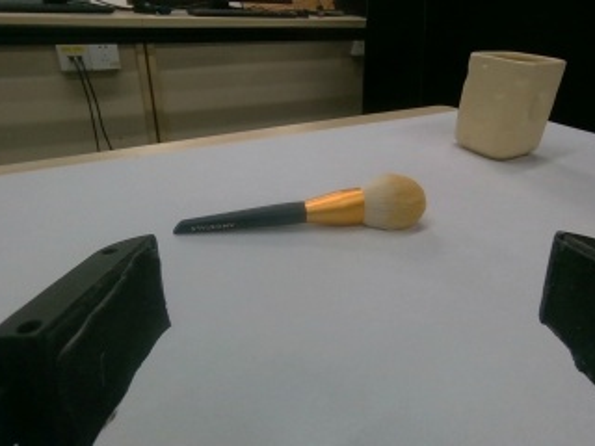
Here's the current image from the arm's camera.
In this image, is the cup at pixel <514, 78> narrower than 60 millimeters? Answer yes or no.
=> no
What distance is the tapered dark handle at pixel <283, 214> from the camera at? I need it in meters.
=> 0.305 meters
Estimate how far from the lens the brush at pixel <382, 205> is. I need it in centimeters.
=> 30.7 centimeters
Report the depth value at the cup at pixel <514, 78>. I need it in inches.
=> 16.6 inches
